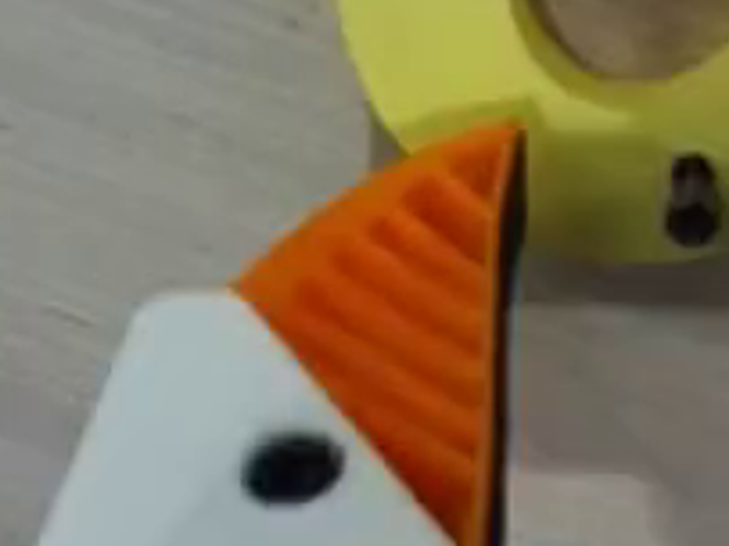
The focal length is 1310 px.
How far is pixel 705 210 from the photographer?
20.2 centimetres

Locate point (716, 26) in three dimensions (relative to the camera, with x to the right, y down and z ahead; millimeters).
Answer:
(56, -39, 203)

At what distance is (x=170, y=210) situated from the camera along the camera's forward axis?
0.243 meters

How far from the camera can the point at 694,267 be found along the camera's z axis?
0.737 ft

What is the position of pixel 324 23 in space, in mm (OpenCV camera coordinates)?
(-6, -42, 221)

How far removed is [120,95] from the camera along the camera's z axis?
23.5 centimetres

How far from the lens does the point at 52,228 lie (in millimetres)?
250

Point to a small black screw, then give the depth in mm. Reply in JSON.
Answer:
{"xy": [691, 199], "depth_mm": 199}

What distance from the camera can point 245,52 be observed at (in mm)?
227

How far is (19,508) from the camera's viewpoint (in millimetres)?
278

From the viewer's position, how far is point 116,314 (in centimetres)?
25.4

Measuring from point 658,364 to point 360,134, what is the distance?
2.64 inches
